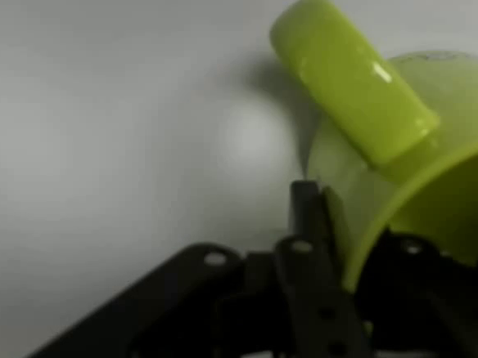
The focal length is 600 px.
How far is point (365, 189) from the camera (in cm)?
13.8
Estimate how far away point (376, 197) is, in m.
0.13
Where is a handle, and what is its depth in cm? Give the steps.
Pixel: (353, 82)
Endpoints: (319, 105), (377, 54)
Size in the image = √((377 − 319)² + (105 − 54)²) = 77 px
Real size ≈ 1.9 cm
Depth = focal length × real size ÷ size in the image = 600 × 1.9 ÷ 77 = 14.8 cm
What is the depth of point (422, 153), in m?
0.13
